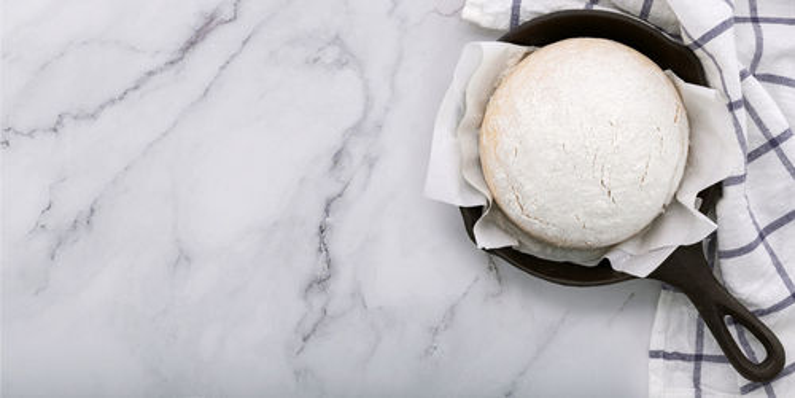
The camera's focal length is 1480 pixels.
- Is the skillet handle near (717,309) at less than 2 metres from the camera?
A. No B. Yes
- B
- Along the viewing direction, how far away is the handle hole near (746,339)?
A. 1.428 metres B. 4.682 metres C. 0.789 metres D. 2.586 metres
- A
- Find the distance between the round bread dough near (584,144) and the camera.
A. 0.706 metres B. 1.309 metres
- B
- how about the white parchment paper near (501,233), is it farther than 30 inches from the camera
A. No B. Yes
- B
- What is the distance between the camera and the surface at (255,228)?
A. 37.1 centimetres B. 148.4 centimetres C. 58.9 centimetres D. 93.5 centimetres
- B
